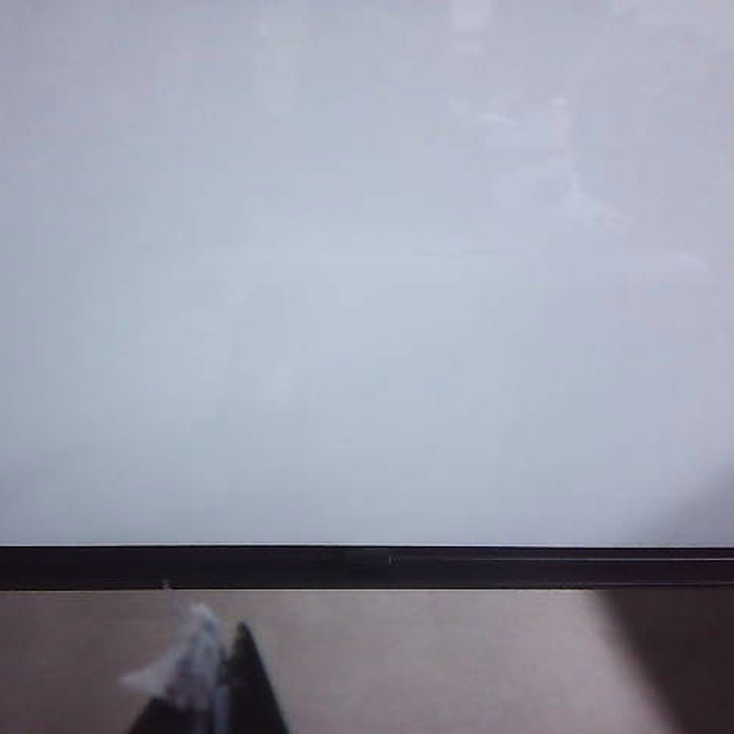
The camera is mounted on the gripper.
How much more must the gripper move forward for its fingers to be level with the glossy white rectangular whiteboard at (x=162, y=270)? Use centimeters. approx. 31 centimetres
Is the target, the glossy white rectangular whiteboard, left or right of where the fingers are? left
